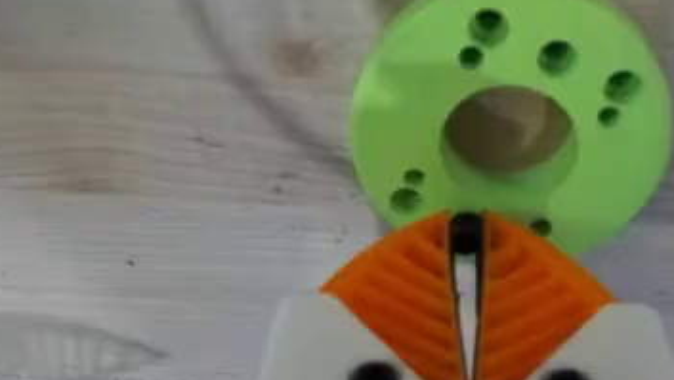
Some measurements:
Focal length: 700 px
What distance is the lime-green disc at (506, 113) from the camera at in cm? 20.4 cm
Give the 3D distance separating the surface at (648, 39) and the lime-green disc at (506, 113). Measure in cm. 4.5 cm
quick q: the surface at (134, 323) under 20 cm from the cam? no
ok so the surface at (90, 209) and the surface at (648, 39), which one is further away from the camera in this shot the surface at (90, 209)
closest to cam between the surface at (590, 264) and the surface at (102, 254)? the surface at (590, 264)
Would you say the surface at (424, 12) or the surface at (81, 155) is farther from the camera? the surface at (81, 155)
